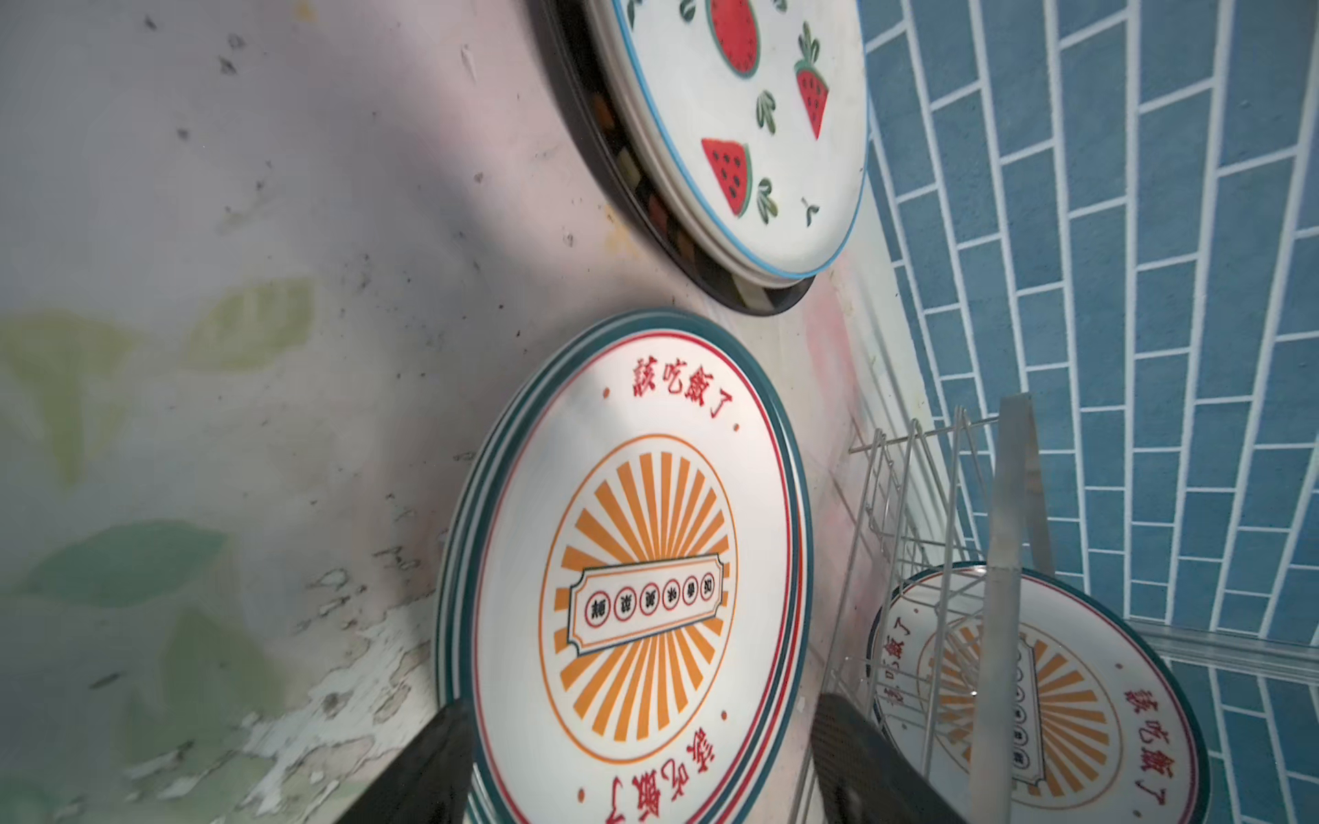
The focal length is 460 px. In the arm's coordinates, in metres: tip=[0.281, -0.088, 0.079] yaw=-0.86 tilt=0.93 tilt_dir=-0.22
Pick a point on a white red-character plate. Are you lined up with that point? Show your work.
White red-character plate: pixel (620, 633)
Spot straight below the gripper: (501, 652)
Gap right in the image ≈ 0.054 m
Gap up in the image ≈ -0.009 m (as if seen from straight overhead; perspective puts the point's pixel above the landing spot)
Image right, in the arm's axes = (cos(yaw), sin(yaw)) = (cos(-0.86), sin(-0.86)) = (0.652, -0.758)
Image up, in the arm's axes = (-sin(yaw), cos(yaw)) = (0.758, 0.652)
Move = gap right · image right + gap up · image up = 0.054 · (0.652, -0.758) + (-0.009) · (0.758, 0.652) = (0.028, -0.047) m
New position = tip + move = (0.281, -0.088) + (0.028, -0.047) = (0.309, -0.135) m
Length of the move = √(0.028² + (-0.047)²) = 0.055 m
Lined up (within 0.02 m)? 0.055 ≥ 0.02, so no
